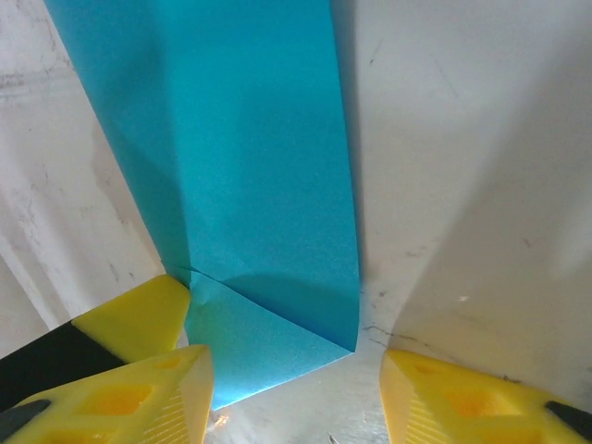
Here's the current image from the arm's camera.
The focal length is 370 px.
Find the distance between the spot at pixel <247, 104> and the camera. Round it. Say it as you would aloud.
=> eight centimetres
In this image, which is closer: the spot at pixel <388, 269> or the spot at pixel <30, 116>?
=> the spot at pixel <388, 269>
what depth is the spot at pixel <259, 418> at
Round it. Say it as you would aloud.
=> sixteen centimetres
Let me know the depth of the spot at pixel <194, 149>. Round it. Say it as you would aloud.
=> ten centimetres
In this picture, how far from the camera is the spot at pixel <166, 15>? Round it. Say it as you would aloud.
=> eight centimetres
Tell me the distance from the viewpoint to the spot at pixel <416, 172>. Round it. Say it as you would aloud.
=> seven centimetres
